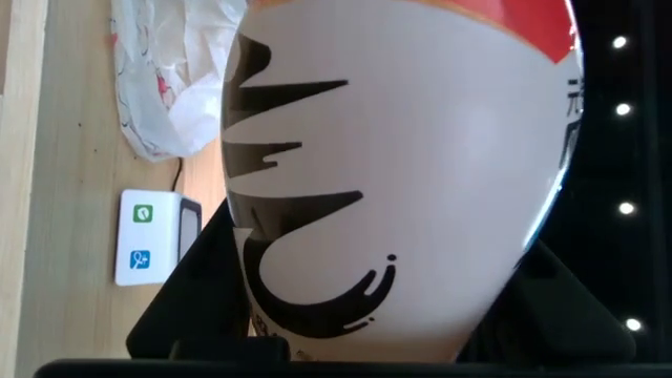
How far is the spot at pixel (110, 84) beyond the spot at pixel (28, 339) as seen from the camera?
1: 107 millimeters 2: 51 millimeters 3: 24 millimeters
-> 1
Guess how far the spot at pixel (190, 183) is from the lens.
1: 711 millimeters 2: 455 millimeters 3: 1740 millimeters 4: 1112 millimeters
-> 1
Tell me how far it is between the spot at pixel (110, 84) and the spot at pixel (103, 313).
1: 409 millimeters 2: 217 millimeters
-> 2
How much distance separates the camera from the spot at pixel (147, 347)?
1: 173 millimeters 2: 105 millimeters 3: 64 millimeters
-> 3
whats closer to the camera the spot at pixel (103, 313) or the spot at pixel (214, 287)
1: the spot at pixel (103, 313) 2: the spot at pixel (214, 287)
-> 2
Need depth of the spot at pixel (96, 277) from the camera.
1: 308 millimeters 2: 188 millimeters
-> 1
